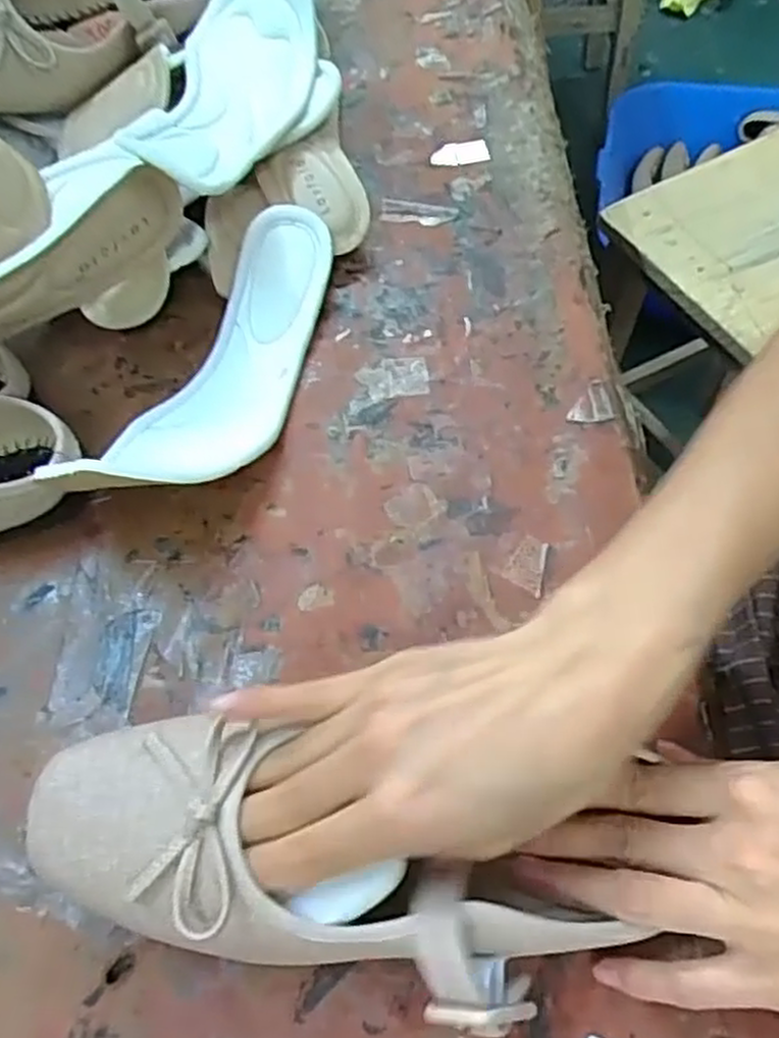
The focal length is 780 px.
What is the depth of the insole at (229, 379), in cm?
42.2
